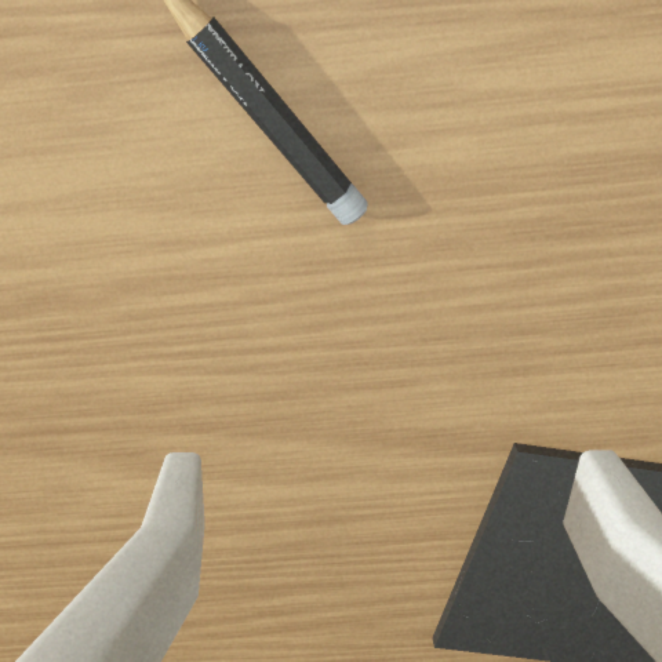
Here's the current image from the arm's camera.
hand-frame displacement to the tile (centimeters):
right by 9, then down by 15, then forward by 12
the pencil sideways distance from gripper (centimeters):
left by 2
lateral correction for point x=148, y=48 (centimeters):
left by 5
